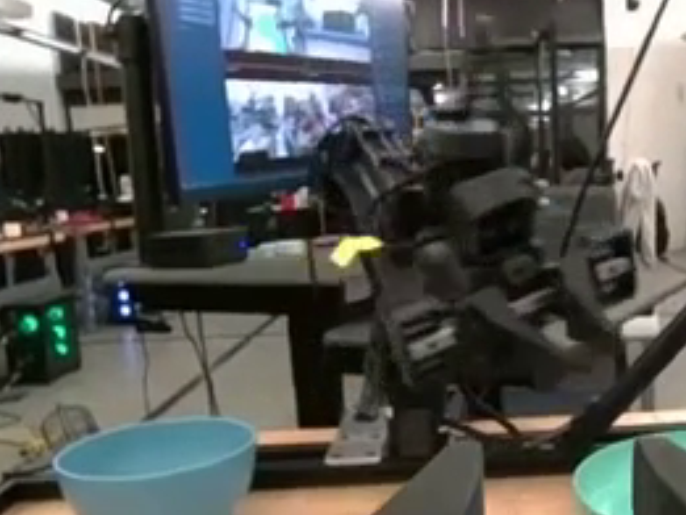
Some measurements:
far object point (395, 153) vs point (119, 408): point (119, 408)
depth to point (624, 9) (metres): 5.45
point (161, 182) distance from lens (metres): 1.29
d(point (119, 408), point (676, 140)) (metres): 3.62
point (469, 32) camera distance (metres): 5.57
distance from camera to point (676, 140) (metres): 5.21
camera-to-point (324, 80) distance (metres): 1.53
